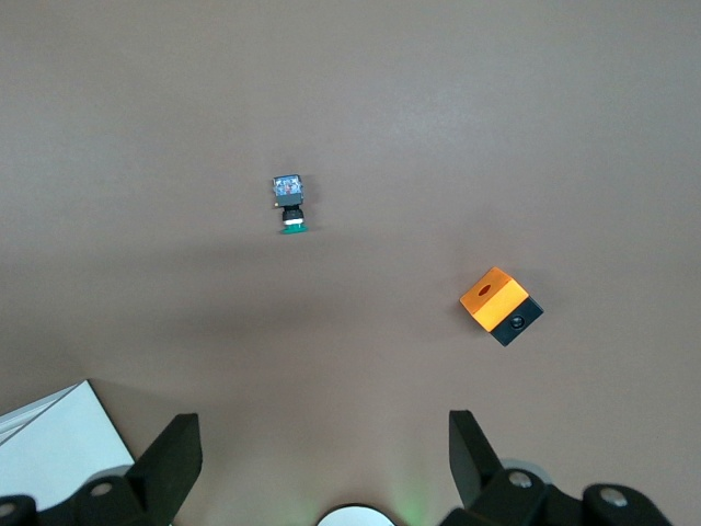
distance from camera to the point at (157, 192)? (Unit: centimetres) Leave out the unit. 59.7
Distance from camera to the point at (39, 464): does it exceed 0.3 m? yep
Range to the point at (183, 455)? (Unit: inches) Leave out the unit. 5.3
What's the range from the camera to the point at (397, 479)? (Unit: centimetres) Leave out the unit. 69.7
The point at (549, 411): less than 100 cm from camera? yep
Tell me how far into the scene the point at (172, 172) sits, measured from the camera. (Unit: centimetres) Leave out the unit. 59.1
